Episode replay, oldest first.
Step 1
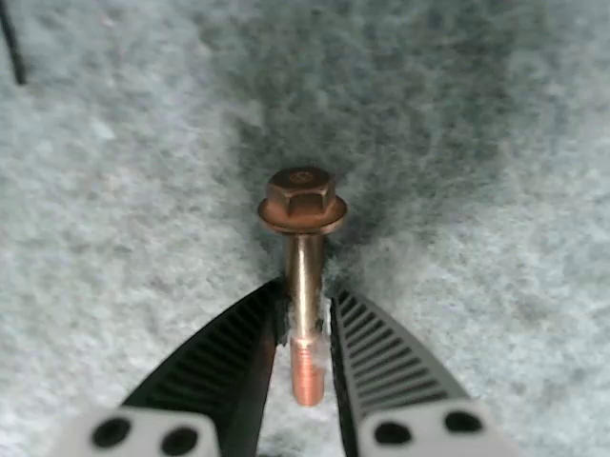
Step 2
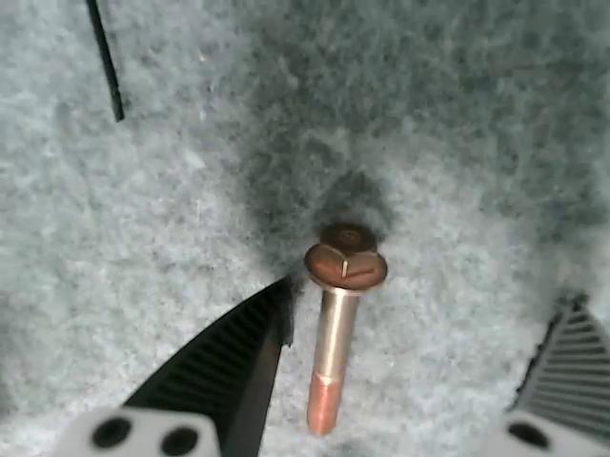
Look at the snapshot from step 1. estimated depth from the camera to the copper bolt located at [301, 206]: 9.5 centimeters
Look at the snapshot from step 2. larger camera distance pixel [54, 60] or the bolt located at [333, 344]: the bolt located at [333, 344]
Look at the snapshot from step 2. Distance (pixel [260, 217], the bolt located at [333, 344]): 3.9 centimeters
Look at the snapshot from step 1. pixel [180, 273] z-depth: 11.7 centimeters
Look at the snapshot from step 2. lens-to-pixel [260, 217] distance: 11.2 centimeters
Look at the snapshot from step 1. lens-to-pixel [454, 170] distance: 10.6 centimeters
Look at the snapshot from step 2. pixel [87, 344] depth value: 13.0 centimeters
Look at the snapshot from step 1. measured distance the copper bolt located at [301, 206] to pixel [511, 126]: 5.4 centimeters
